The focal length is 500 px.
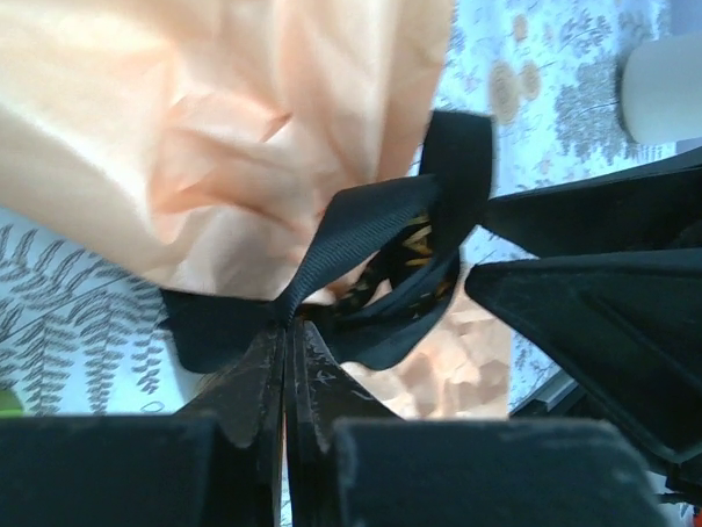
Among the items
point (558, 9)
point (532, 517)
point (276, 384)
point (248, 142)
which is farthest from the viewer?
point (558, 9)

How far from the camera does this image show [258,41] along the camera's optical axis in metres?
0.130

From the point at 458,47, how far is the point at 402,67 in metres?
0.176

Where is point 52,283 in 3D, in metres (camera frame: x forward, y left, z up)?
(0.170, 0.108, -0.007)

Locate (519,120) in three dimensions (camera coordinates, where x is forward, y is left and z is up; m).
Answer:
(0.388, -0.124, 0.107)

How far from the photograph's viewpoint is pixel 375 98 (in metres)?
0.162

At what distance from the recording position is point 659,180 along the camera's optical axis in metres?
0.186

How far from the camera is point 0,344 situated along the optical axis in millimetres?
159

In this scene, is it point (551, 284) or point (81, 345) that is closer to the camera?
point (551, 284)

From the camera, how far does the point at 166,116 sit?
0.117m

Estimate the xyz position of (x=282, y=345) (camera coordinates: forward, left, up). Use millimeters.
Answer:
(115, 16, -19)

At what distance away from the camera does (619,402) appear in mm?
161

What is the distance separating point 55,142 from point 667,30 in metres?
0.692

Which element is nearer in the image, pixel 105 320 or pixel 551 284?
pixel 551 284

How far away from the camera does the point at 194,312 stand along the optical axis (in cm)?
16.9

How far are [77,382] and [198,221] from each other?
9.6 cm

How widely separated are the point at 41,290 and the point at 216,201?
85mm

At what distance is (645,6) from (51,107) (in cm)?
62.9

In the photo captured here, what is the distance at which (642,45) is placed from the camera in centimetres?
51.0

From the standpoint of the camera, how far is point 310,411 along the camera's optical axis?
7.7cm

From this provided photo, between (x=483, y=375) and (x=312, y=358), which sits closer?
(x=312, y=358)

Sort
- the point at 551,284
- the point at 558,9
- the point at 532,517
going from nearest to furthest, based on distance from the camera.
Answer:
1. the point at 532,517
2. the point at 551,284
3. the point at 558,9

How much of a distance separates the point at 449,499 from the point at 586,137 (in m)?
0.497
